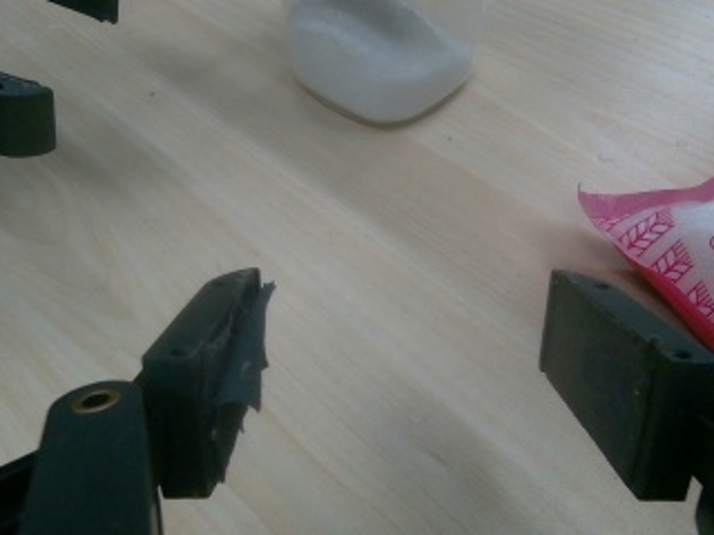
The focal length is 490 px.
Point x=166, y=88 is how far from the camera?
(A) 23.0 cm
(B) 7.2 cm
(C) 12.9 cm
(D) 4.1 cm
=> (A) 23.0 cm
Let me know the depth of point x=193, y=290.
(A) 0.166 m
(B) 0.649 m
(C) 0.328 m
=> (A) 0.166 m
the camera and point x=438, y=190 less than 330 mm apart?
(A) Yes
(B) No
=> (A) Yes
